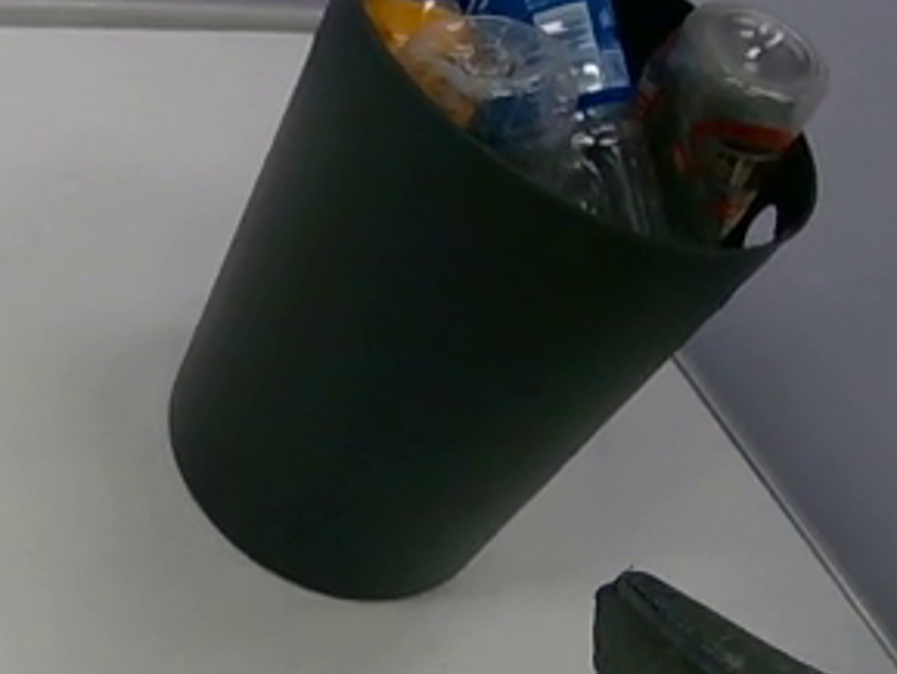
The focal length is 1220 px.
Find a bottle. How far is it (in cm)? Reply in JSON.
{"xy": [727, 91], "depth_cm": 43.5}
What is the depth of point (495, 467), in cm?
50.1
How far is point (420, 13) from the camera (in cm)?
43.9
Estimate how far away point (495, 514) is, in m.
0.55
